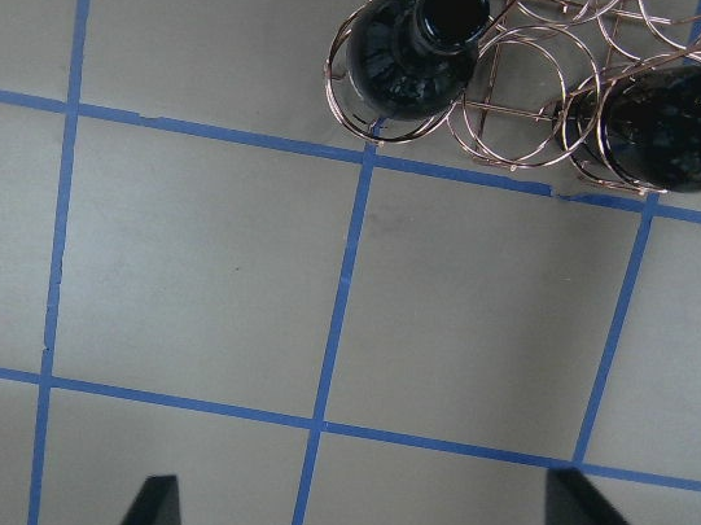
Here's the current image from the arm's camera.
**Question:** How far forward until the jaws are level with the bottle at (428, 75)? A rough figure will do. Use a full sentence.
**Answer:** Counting only the direction the gripper points, the bottle at (428, 75) is ahead of the jaw tips by 16 centimetres.

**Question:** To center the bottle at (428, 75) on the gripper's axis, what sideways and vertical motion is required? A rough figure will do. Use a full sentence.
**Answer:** In the end effector's frame, pointing the fingers straight at the bottle at (428, 75) calls for a shift of 5 centimetres right and 14 centimetres up.

